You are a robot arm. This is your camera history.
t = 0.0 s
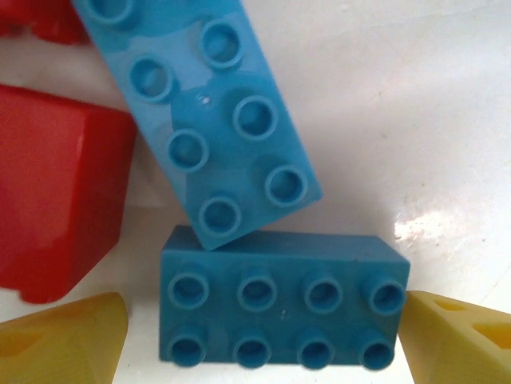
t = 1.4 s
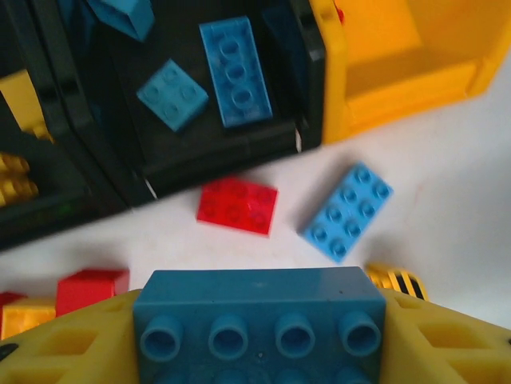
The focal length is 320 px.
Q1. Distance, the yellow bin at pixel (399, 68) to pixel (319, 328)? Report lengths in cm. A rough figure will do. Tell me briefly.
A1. Roughly 22 cm.

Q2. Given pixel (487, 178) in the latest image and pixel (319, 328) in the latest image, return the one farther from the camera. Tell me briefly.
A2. The farther one is pixel (487, 178) in the latest image.

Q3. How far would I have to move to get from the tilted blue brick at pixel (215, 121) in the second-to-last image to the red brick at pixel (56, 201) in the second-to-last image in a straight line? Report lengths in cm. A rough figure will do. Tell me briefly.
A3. Roughly 3 cm.

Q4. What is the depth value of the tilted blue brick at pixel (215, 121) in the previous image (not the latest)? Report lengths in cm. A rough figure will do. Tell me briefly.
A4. It's about 7 cm away.

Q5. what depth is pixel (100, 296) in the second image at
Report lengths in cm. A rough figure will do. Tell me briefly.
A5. Pixel (100, 296) in the second image sits about 18 cm away.

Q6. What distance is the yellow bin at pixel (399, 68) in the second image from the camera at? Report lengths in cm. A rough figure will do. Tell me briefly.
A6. Estimated at 23 cm.

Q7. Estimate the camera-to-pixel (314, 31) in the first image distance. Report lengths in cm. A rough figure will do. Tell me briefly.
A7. 8 cm or so.

